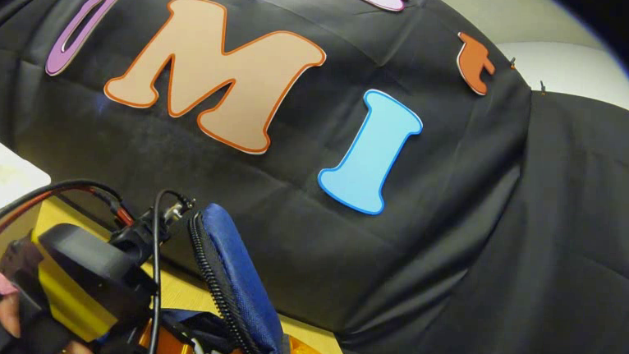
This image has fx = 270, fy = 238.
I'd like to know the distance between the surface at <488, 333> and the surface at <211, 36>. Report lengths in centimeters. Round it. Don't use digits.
one hundred five centimetres
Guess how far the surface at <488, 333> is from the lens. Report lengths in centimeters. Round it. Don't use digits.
forty-eight centimetres
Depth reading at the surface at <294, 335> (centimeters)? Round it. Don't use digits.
fifty-one centimetres
